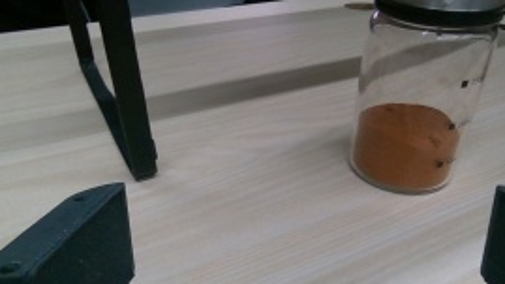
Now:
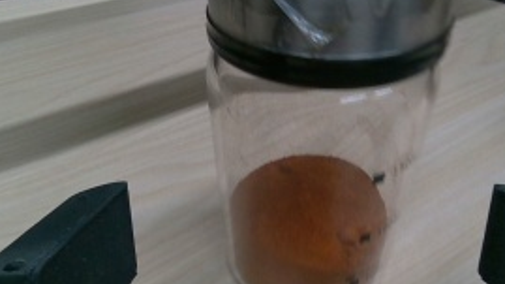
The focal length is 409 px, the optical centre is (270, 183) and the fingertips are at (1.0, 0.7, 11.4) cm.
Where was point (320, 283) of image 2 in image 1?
[417, 162]
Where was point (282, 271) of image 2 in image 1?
[394, 153]
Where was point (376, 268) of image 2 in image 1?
[449, 166]
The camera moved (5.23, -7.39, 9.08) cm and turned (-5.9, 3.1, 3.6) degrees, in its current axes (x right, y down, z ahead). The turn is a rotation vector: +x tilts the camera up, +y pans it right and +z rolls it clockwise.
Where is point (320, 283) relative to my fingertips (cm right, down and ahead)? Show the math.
Same point in image 1: (417, 162)
Lens distortion: small
With the camera's turn undone = (417, 162) rotated by (5.9, -3.1, -3.6) degrees = (391, 112)
Parallax in y = 112 - 283 = -171 px
Pixels from centre = 112 - 183 = -71 px
Depth = (focal length * move down - pixels from centre * move ahead) / parallax = (409 * (-7.39) - (-71) * 9.08) / (-171) = (-3022.51 - (-644.68)) / (-171) = -2377.83 / (-171) = 13.9 cm
Right of the camera = (x - centre x) * depth / focal length = (320 - 270) * 13.9 / 409 = 1.7 cm
Down from the camera = (y - centre y) * depth / focal length = (283 - 183) * 13.9 / 409 = 3.4 cm
From the fingertips = (right, down, depth) - fingertips = (1.7, 3.4, 13.9) - (1.0, 0.7, 11.4) = (0.7, 2.7, 2.5) cm
Between the fingers? no
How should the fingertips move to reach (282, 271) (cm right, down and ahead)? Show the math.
Same point in image 1: (394, 153)
Lens distortion: small
With the camera's turn undone = (394, 153) rotated by (5.9, -3.1, -3.6) degrees = (368, 104)
Parallax in y = 104 - 271 = -167 px
Pixels from centre = 104 - 183 = -79 px
Depth = (focal length * move down - pixels from centre * move ahead) / parallax = (409 * (-7.39) - (-79) * 9.08) / (-167) = (-3022.51 - (-717.32)) / (-167) = -2305.19 / (-167) = 13.8 cm
Right of the camera = (x - centre x) * depth / focal length = (282 - 270) * 13.8 / 409 = 0.4 cm
Down from the camera = (y - centre y) * depth / focal length = (271 - 183) * 13.8 / 409 = 3.0 cm
From the fingertips = (right, down, depth) - fingertips = (0.4, 3.0, 13.8) - (1.0, 0.7, 11.4) = (-0.6, 2.3, 2.4) cm
Between the fingers? no
